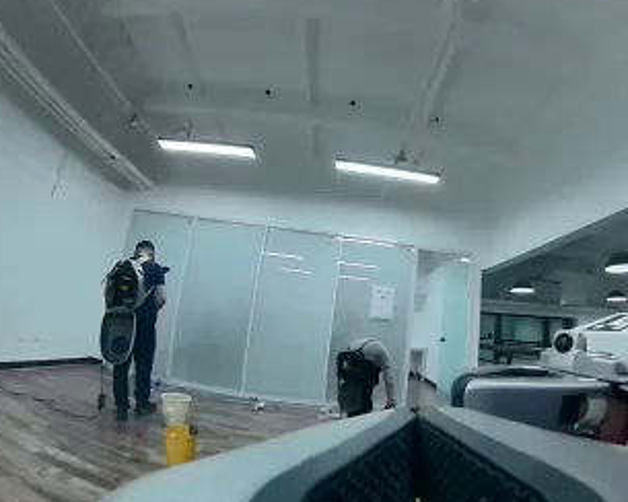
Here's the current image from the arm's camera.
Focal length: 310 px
Question: Tell me the distance between point (130,180) and point (334,264). (in meters) No need to be exact. Reply in plain English.
Answer: My estimate is 3.4 meters.

Question: Less than 2 meters between the lens and the standing person near (145,336)?
Answer: No

Question: Work out which of point (340,348) and point (497,31) is closer to the camera. Reply in plain English.
Answer: That's point (497,31).

